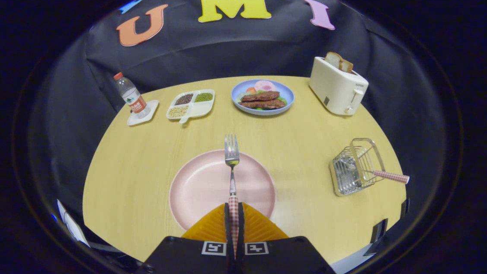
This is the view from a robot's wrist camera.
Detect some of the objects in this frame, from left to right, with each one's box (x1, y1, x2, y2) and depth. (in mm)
1. white divided tray: [166, 89, 215, 124], 414 mm
2. pink plate: [169, 150, 276, 230], 271 mm
3. blue plate: [231, 79, 295, 116], 442 mm
4. grilled meat: [239, 99, 285, 109], 372 mm
5. grilled meat: [241, 91, 279, 102], 391 mm
6. white toaster: [309, 57, 368, 116], 297 mm

